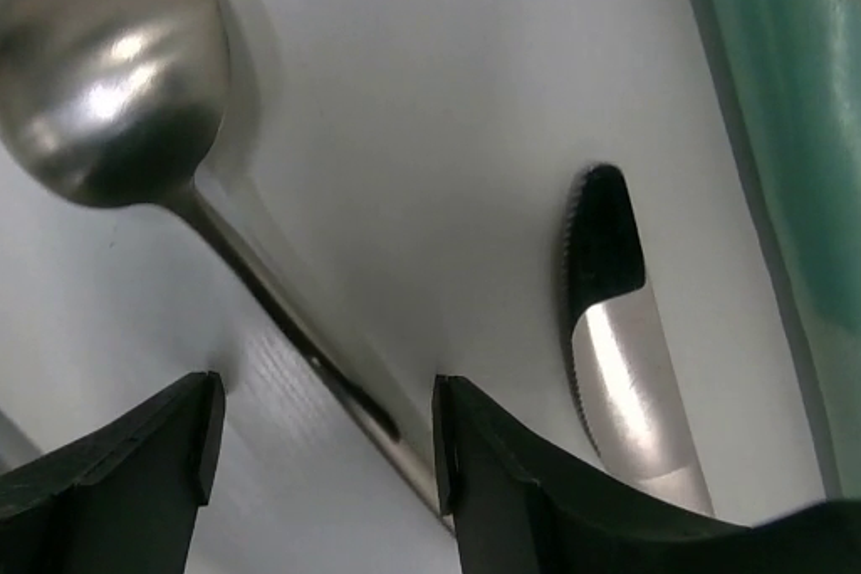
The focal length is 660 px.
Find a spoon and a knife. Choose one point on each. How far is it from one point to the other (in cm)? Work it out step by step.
Spoon: pixel (99, 66), depth ≈ 11.4 cm
Knife: pixel (615, 311), depth ≈ 14.1 cm
Gap in the image plane ≈ 10.9 cm
Depth gap = 14.1 - 11.4 = 2.7 cm
Total distance = √(gap in the image plane² + depth gap²) = √(10.9² + 2.7²) = 11.2 cm
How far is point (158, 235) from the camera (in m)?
0.137
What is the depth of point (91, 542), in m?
0.083
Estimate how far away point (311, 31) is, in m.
0.119
